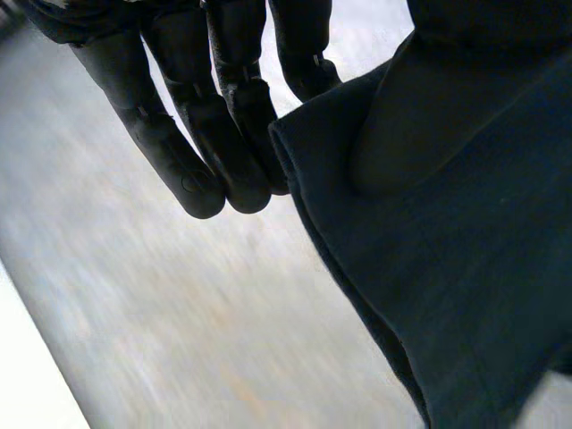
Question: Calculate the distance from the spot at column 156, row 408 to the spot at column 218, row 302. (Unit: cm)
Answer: That's roughly 20.2 cm.

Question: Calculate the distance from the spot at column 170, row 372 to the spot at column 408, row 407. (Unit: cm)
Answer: That's roughly 38.9 cm.

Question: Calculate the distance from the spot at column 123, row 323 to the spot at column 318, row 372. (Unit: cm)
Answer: That's roughly 37.2 cm.

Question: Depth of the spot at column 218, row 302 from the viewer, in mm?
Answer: It's roughly 618 mm from the lens.

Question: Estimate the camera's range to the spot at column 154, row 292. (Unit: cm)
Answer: It's 65.5 cm away.

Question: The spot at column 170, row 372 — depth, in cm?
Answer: 60.1 cm, roughly.

